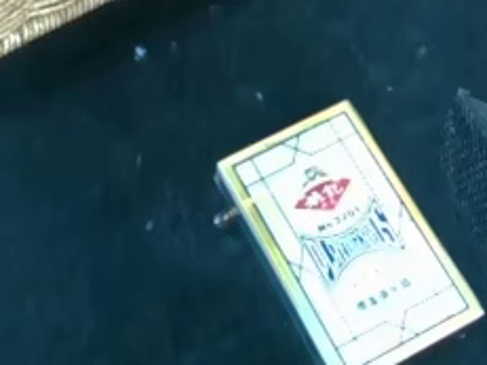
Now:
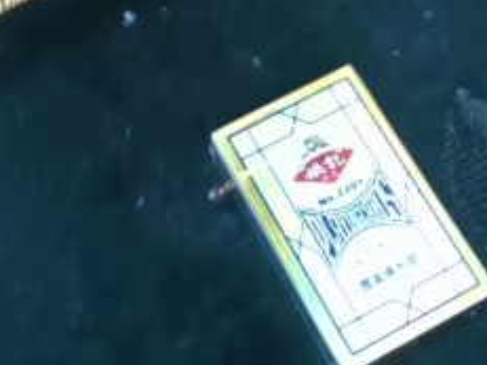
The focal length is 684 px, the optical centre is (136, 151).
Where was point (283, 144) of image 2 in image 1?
[285, 173]
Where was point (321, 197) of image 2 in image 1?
[320, 223]
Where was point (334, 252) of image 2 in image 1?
[332, 275]
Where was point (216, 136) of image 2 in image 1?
[221, 164]
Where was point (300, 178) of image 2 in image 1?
[300, 205]
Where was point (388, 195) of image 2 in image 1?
[383, 222]
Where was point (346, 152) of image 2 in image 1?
[344, 182]
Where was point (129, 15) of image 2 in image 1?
[140, 50]
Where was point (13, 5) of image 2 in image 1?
[31, 38]
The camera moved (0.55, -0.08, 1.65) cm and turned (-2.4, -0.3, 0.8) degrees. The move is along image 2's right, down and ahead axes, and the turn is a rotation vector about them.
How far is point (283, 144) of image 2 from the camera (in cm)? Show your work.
Same point in image 1: (285, 173)
Lens distortion: small
Without the rotation = (285, 173) rotated by (2.4, 0.3, -0.8) degrees = (289, 142)
Shift in x = 289 - 283 = 6 px, too small to triangulate
Depth ~ 25.2 cm
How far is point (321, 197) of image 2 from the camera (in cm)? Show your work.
Same point in image 1: (320, 223)
Lens distortion: small
Without the rotation = (320, 223) rotated by (2.4, 0.3, -0.8) degrees = (324, 192)
Shift in y = 192 - 197 = -5 px, too small to triangulate
Depth ~ 24.6 cm
